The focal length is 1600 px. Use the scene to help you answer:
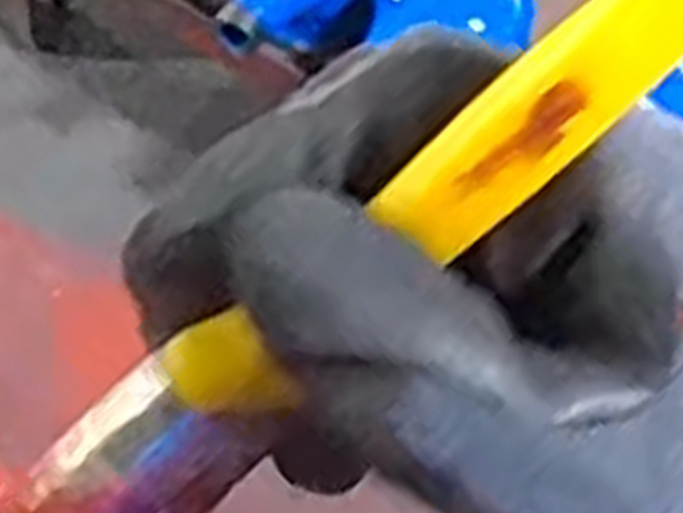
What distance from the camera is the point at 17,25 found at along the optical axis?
1112 mm

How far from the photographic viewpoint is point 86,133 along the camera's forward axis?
1078 mm

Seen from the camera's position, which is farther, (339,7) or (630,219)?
(339,7)

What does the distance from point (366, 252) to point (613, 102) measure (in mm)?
39

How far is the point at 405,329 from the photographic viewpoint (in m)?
0.22

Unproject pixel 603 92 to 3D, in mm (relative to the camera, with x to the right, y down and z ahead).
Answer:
(35, -22, 213)

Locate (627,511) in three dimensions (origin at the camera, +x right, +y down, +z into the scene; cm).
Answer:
(4.1, 3.7, 22.9)

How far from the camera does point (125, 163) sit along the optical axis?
1.05 m

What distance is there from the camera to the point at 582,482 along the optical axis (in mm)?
224

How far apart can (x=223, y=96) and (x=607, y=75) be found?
36.61 inches

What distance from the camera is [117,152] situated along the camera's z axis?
3.463 feet

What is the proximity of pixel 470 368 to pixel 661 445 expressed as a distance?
34 millimetres

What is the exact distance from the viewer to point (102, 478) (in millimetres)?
247

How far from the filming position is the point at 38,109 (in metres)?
1.09

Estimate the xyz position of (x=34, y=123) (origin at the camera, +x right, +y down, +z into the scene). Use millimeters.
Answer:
(-206, -89, 1085)

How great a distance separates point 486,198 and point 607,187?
19 mm

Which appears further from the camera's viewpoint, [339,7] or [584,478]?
[339,7]

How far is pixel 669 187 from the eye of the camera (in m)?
0.23

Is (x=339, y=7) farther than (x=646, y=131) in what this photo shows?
Yes
